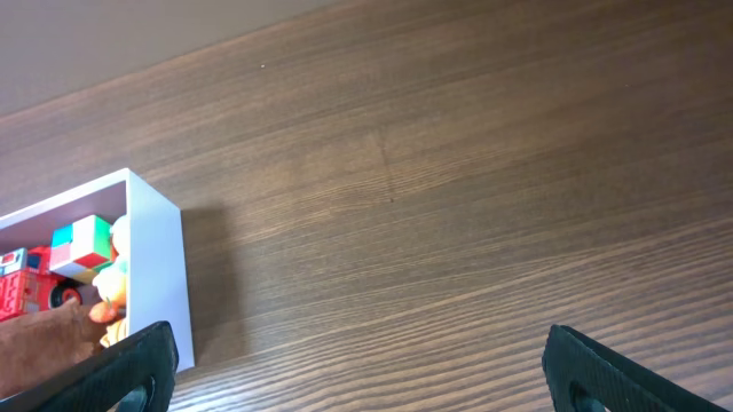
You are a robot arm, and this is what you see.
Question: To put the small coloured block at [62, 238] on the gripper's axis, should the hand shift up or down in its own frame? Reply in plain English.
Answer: In the gripper frame, pointing straight at the small coloured block at [62, 238] requires the gripper to move down.

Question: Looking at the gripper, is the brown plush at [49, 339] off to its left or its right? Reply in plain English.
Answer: The side of the gripper that the brown plush at [49, 339] is on is the left.

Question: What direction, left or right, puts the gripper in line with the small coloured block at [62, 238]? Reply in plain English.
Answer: Relative to my fingers, the small coloured block at [62, 238] is on my left.

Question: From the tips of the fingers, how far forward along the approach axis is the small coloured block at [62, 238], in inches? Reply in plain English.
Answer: Along the gripper's pointing direction, the small coloured block at [62, 238] lies ahead of the fingertips by 10.7 in.

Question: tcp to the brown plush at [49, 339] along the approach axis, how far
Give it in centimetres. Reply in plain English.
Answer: Looking down the gripper's axis, the fingertips are behind the brown plush at [49, 339] by 17.2 cm.

